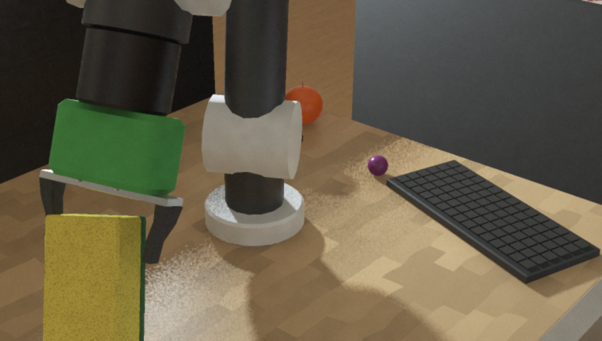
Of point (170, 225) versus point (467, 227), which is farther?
point (467, 227)

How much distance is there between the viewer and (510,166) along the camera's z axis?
1.862 metres

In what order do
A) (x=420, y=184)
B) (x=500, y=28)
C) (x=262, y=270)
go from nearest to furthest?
(x=262, y=270) → (x=420, y=184) → (x=500, y=28)

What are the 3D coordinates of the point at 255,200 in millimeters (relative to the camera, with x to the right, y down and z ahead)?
(-60, 40, 1235)

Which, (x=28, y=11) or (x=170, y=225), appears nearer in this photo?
(x=170, y=225)

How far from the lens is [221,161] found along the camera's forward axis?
1.204 meters

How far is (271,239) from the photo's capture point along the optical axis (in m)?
1.234

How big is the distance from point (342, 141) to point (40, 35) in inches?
20.27

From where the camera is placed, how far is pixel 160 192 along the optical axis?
0.689 meters

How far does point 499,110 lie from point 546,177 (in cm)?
16.1

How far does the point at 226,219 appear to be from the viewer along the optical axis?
1.232 m

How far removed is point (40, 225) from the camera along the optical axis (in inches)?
50.52

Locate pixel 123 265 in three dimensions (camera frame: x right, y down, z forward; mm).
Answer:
(-132, 71, 688)

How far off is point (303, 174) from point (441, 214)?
0.791 ft

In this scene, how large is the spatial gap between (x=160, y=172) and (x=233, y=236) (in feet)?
1.842

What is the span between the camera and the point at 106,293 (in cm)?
68.5

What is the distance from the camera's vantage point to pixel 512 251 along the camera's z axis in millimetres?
1200
